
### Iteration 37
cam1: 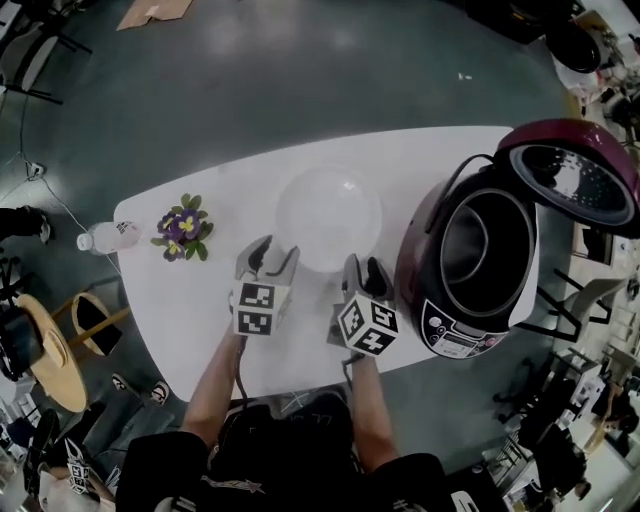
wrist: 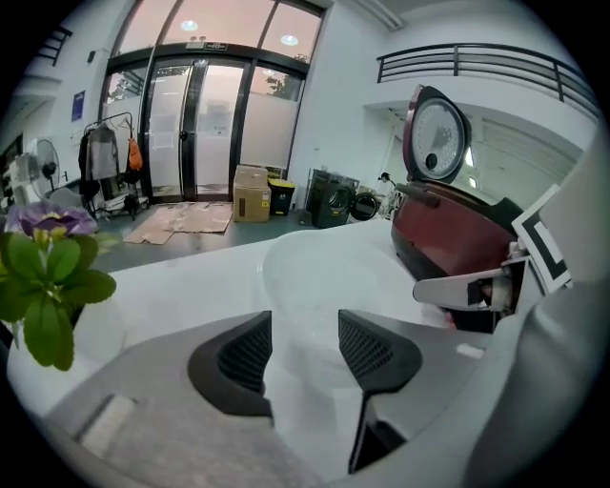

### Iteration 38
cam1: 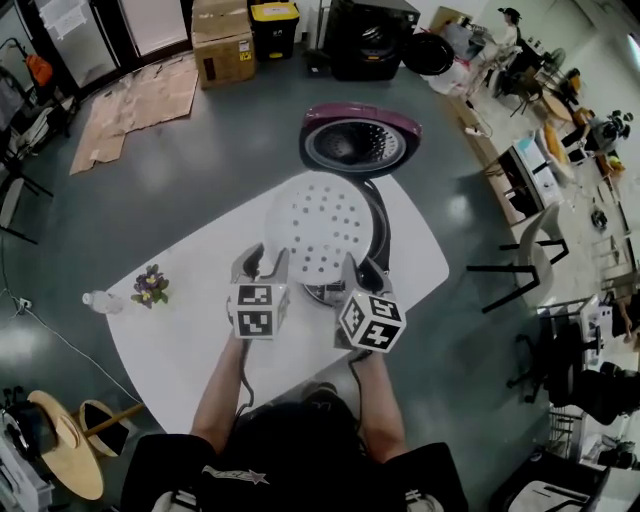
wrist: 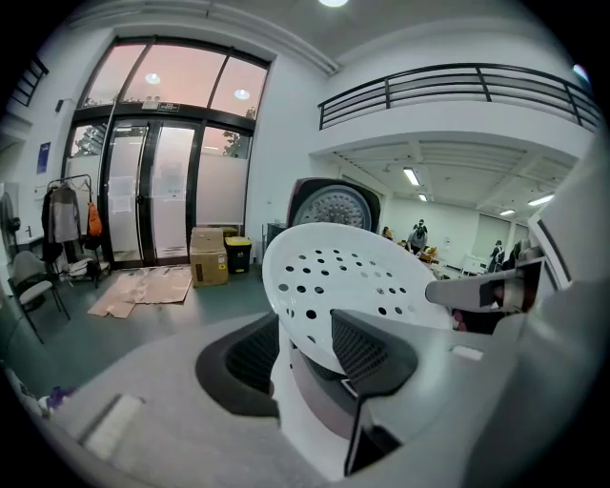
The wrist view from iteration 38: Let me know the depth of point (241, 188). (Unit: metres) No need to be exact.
Approximately 2.5m.
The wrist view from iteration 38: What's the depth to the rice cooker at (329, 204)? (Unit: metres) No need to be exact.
The camera is 0.3m from the rice cooker at (329, 204).
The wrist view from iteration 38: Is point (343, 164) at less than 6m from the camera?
yes
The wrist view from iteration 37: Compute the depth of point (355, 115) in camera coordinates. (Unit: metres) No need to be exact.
Its depth is about 2.1m.
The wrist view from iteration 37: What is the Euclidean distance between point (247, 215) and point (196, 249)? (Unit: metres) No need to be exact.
Estimated: 0.8m.
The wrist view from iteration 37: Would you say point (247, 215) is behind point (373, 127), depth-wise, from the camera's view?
no
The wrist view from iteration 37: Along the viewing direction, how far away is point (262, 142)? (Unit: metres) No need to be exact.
It's roughly 2.1m from the lens.
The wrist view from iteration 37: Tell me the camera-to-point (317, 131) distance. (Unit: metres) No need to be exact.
2.1m, roughly.
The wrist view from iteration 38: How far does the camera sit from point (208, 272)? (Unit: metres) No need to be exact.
About 1.7m.
